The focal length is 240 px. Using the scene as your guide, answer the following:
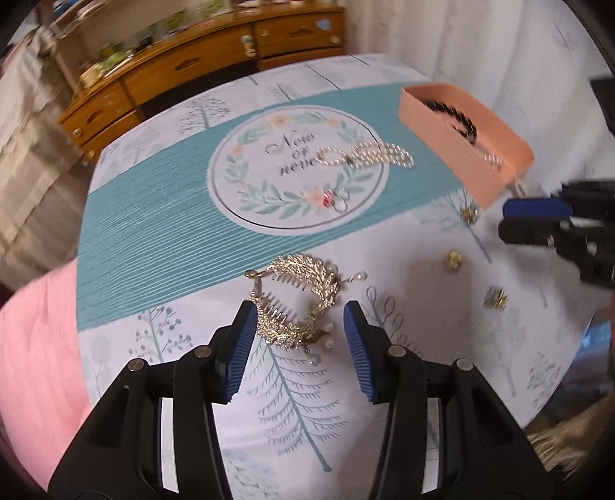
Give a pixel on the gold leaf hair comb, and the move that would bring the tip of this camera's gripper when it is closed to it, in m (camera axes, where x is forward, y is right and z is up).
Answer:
(298, 304), offset (0.049, -0.002, -0.014)

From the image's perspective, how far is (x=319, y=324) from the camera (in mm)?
172

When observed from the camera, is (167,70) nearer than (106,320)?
No

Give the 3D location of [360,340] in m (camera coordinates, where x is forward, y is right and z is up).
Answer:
(0.085, 0.023, -0.038)

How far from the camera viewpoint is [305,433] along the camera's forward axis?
13.4cm

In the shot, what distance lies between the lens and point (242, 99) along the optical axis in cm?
32.2

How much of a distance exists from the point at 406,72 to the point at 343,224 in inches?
15.23

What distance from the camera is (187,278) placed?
0.197 metres

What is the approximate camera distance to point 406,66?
0.360 m

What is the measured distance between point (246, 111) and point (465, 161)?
29.5 cm

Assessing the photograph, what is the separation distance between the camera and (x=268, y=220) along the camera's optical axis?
0.216 metres

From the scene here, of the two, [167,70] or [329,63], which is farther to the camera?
[167,70]

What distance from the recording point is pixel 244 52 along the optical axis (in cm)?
62.2

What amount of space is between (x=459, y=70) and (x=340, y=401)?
2.159ft

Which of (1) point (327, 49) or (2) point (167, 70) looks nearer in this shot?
(2) point (167, 70)

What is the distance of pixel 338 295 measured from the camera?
18.1 centimetres

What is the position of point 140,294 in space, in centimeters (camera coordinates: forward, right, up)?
(19.4, -16.3, -5.2)

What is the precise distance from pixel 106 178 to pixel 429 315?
1.565 feet
